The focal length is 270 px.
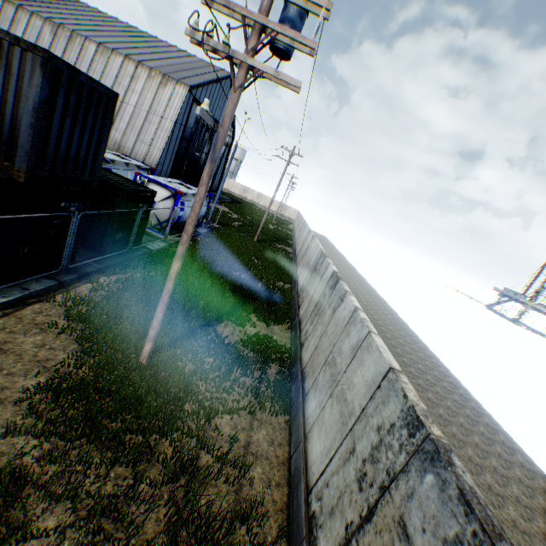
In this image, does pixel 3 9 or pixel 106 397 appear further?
pixel 3 9

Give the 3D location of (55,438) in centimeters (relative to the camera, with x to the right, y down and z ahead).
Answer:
(-371, 283, 466)

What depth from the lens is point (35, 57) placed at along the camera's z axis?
6027 mm

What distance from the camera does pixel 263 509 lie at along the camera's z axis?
526 centimetres

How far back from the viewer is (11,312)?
277 inches

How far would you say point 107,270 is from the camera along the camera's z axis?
36.0 feet

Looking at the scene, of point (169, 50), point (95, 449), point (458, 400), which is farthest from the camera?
point (169, 50)

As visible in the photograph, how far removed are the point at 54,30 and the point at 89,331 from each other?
38.0 meters

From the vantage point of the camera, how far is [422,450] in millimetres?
3008

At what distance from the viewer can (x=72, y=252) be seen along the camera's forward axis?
983cm

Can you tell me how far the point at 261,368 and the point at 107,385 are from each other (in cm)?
449

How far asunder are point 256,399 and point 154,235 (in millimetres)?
12724

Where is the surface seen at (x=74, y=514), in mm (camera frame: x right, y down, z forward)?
(-2983, 3624, 4105)

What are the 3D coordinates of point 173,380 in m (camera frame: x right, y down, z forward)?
(-2.54, 2.76, 6.98)

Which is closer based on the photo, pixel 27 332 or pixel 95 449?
pixel 95 449

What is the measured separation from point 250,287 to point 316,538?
11.4m

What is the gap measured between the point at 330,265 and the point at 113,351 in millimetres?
7818

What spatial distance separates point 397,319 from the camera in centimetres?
2397

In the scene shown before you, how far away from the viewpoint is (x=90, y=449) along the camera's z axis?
4.97m

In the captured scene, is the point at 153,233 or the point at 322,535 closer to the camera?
the point at 322,535

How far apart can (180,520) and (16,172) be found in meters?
8.33

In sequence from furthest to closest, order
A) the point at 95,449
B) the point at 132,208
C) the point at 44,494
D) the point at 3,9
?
the point at 3,9, the point at 132,208, the point at 95,449, the point at 44,494

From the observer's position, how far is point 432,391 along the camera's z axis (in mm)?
13430
